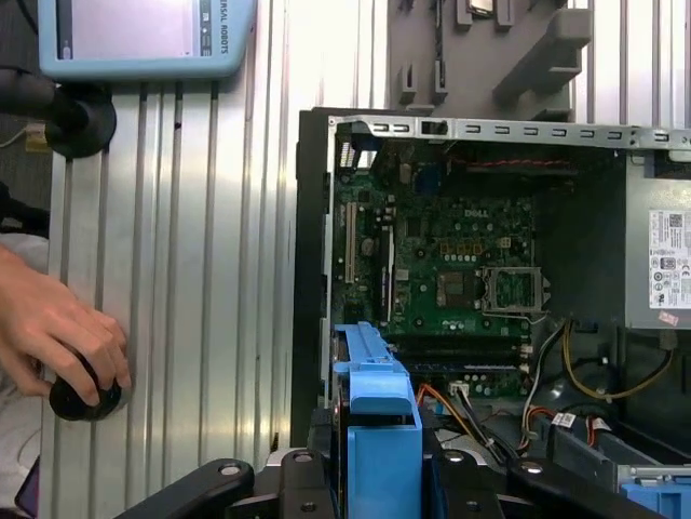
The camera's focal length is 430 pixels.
What depth would a depth sensor at the camera report for the black knob at x=77, y=400 in inches?
around 16.4 inches
Find the distance between the spot at x=476, y=274 and the camera. [inches]
around 18.4 inches
what depth is the desk at x=194, y=270 at
[inches]
around 18.9 inches
Determine the distance from the desk at x=194, y=270 to the black knob at x=77, y=400. [inches]
around 6.7 inches
How long would a straight line from the spot at x=162, y=136 to the spot at x=260, y=162 be in inches?
around 4.5 inches
How far off is the spot at x=504, y=264 from whoever took this picture in inches?
around 18.4 inches
Depth reading at the spot at x=335, y=71 in inches?
around 19.4 inches
please estimate depth for the spot at x=111, y=465
[inches]
around 18.4 inches
